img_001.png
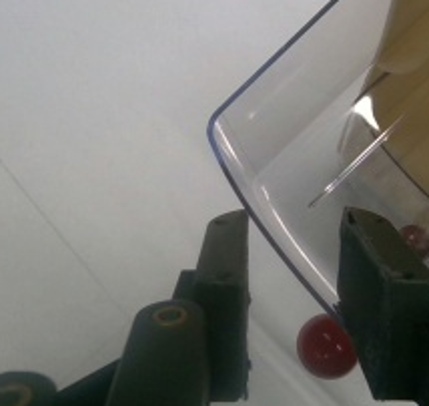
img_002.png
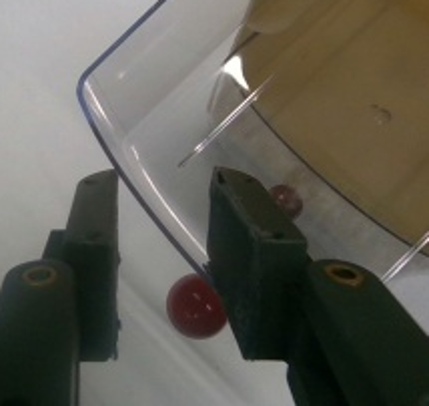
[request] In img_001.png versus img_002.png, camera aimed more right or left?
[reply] left
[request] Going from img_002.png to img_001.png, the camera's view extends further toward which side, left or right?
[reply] left
